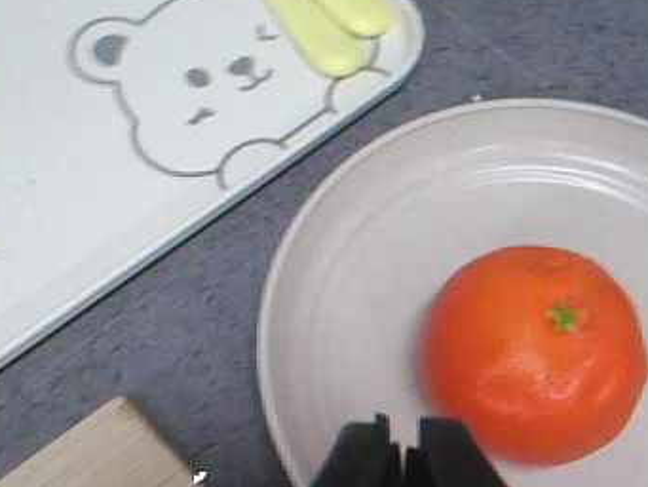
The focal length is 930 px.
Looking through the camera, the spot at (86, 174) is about 37cm away.
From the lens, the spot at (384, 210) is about 35cm away.
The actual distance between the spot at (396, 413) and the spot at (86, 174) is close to 15cm.
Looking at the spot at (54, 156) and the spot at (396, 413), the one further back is the spot at (54, 156).
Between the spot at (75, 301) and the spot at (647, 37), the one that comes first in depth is the spot at (75, 301).
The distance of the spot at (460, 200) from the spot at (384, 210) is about 3cm.
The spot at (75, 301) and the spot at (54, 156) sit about 7cm from each other.
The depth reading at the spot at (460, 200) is 35cm.
